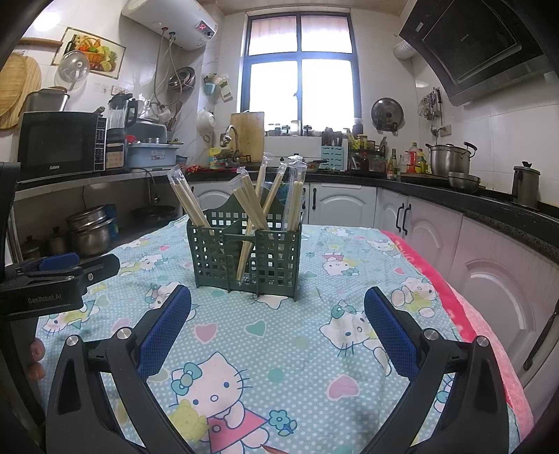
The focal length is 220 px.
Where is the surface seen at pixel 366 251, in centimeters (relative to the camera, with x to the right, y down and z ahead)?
(21.7, 5.4, 48.9)

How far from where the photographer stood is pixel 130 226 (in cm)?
117.1

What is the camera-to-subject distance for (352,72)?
1.52 metres

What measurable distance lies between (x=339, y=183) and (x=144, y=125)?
1.30m

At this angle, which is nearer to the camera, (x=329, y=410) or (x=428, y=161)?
(x=329, y=410)

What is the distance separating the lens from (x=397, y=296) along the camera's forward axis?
11.55 inches

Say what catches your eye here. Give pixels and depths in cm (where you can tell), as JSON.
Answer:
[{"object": "dark green lattice utensil holder", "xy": [244, 256], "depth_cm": 31.6}, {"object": "microwave", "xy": [59, 143]}, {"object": "cartoon-cat tablecloth", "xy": [335, 353], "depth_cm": 20.1}]

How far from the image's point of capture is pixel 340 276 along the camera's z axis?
379 mm

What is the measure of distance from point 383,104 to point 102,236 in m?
2.09

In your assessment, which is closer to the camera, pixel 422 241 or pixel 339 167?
pixel 422 241

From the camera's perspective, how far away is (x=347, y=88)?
5.215ft

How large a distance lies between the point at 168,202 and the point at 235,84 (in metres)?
1.26

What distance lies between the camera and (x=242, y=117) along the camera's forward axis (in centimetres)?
169.9

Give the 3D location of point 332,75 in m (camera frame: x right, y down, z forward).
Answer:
(0.517, -1.445, 1.585)

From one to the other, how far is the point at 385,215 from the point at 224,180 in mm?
982

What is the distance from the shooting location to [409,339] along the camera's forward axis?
62 mm

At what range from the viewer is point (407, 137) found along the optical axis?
4.774ft

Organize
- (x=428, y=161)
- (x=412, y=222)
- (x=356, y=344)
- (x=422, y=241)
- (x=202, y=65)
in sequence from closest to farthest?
(x=356, y=344) < (x=422, y=241) < (x=412, y=222) < (x=428, y=161) < (x=202, y=65)
